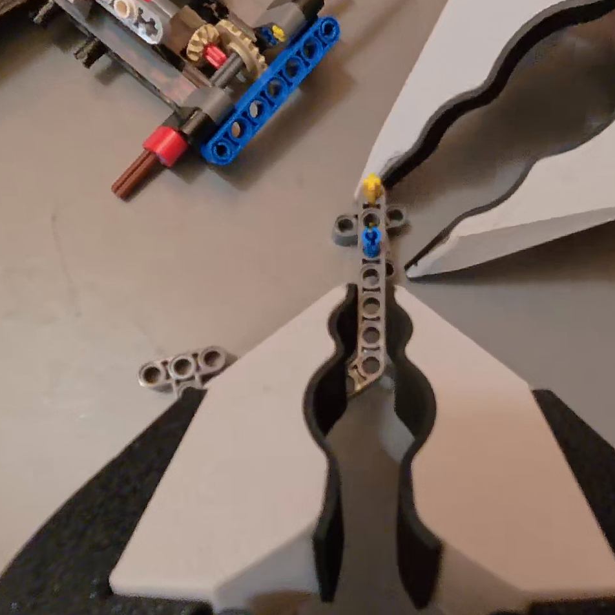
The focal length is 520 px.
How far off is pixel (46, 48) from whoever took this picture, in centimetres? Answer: 18 centimetres
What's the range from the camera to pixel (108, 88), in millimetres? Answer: 177 millimetres
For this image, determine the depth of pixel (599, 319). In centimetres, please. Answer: 16 centimetres
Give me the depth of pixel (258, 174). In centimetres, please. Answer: 17 centimetres
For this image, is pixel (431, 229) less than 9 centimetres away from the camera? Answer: no
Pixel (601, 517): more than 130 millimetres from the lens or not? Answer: no
